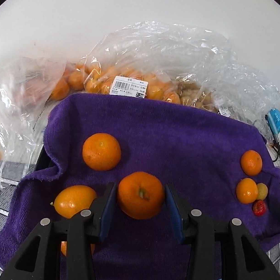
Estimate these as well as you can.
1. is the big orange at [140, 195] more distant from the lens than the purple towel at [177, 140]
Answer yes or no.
no
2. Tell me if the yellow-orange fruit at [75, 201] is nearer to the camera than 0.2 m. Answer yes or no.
yes
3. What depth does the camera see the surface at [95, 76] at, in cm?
about 21.5 cm
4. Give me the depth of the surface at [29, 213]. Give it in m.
about 0.074 m
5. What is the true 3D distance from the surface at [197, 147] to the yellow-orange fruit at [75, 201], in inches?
about 6.5 in
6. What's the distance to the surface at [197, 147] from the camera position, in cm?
about 18.6 cm
